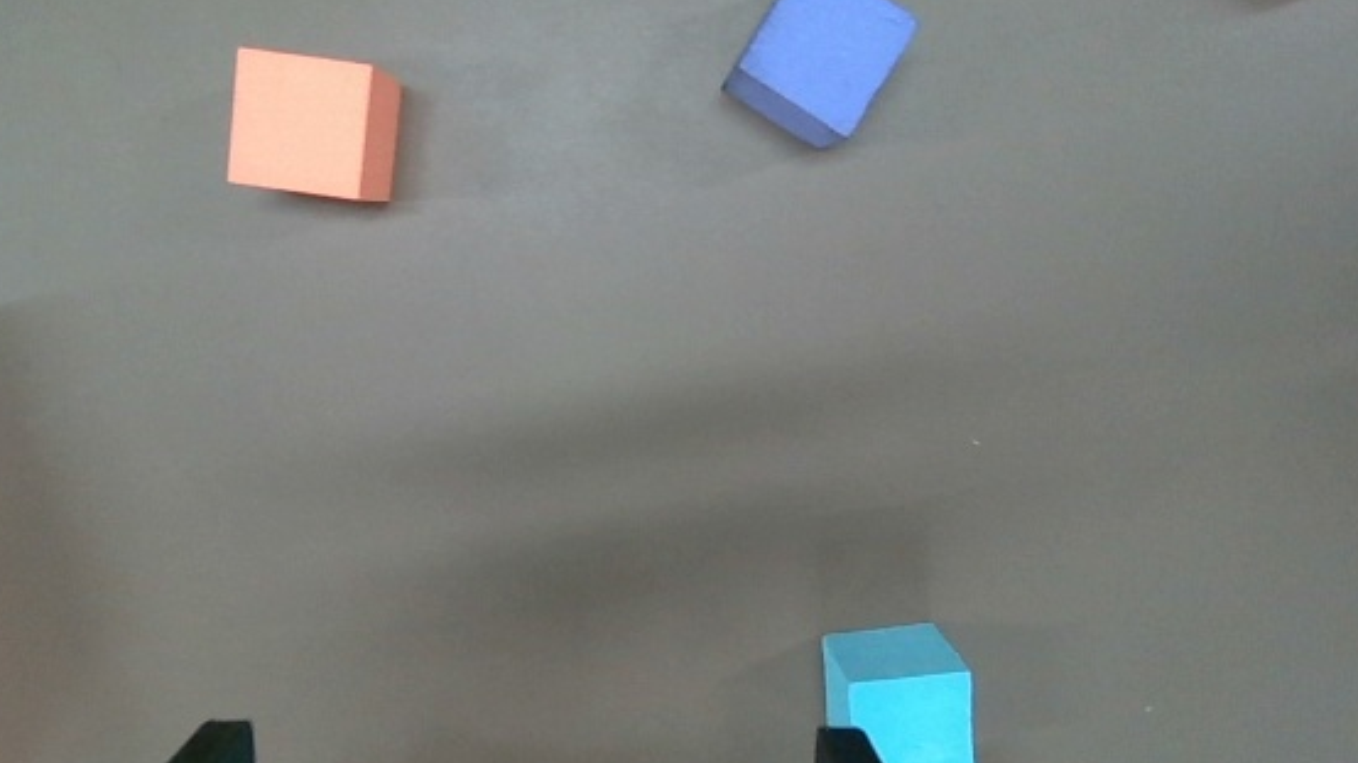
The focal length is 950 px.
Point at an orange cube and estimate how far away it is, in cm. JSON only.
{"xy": [312, 123], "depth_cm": 42.0}
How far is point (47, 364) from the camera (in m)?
0.500
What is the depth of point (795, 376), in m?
0.500
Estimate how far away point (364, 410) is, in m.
0.504
